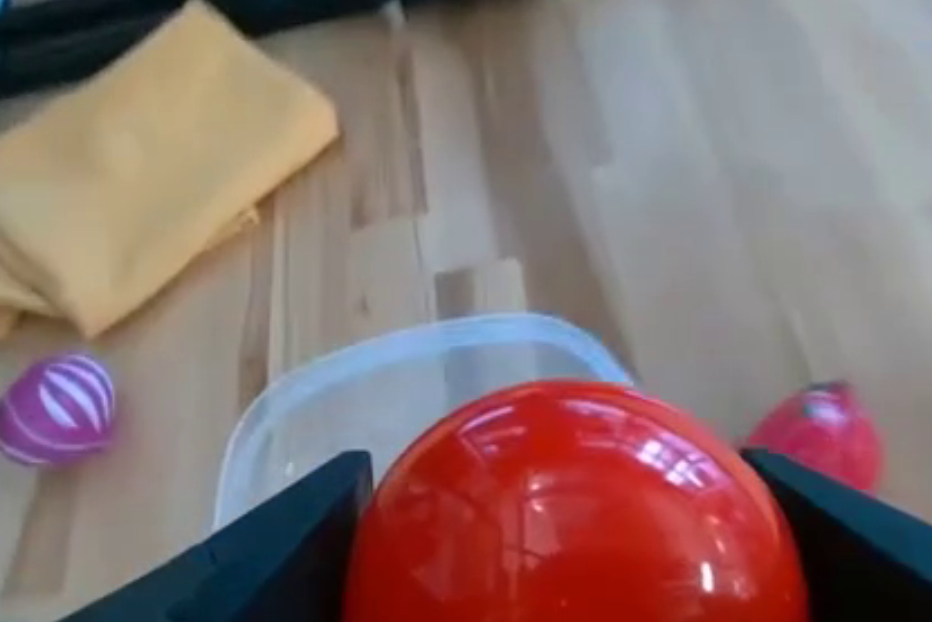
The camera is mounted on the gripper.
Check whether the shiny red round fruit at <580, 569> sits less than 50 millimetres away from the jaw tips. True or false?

True.

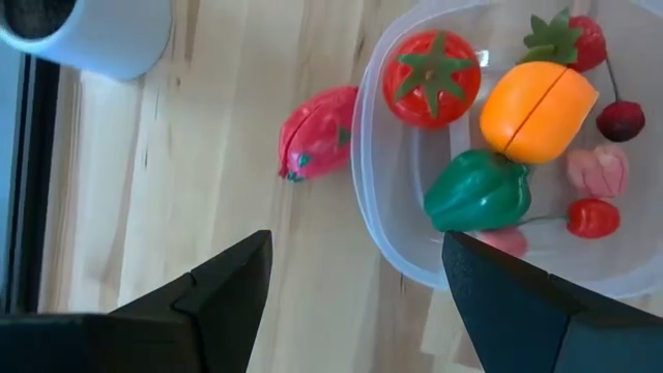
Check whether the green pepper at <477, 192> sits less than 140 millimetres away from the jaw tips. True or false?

True.

